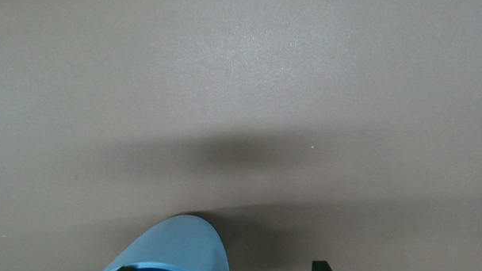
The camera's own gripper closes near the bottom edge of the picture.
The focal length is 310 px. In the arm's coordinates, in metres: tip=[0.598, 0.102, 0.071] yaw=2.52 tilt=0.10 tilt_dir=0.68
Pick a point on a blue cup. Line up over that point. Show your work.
Blue cup: at (179, 259)
Going straight down, the gripper lands at: (224, 268)
Gap right in the image ≈ -0.023 m
Gap up in the image ≈ 0.008 m
Image right, in the arm's axes = (cos(yaw), sin(yaw)) = (cos(2.52), sin(2.52)) = (-0.813, 0.582)
Image up, in the arm's axes = (-sin(yaw), cos(yaw)) = (-0.582, -0.813)
Move = gap right × image right + gap up × image up = -0.023 × (-0.813, 0.582) + 0.008 × (-0.582, -0.813) = (0.014, -0.020) m
Goal = tip + move = (0.598, 0.102) + (0.014, -0.020) = (0.612, 0.082) m
Length of the move = √(0.014² + (-0.020)²) = 0.024 m
Lined up already (within 0.02 m)? 0.024 ≥ 0.02, so no
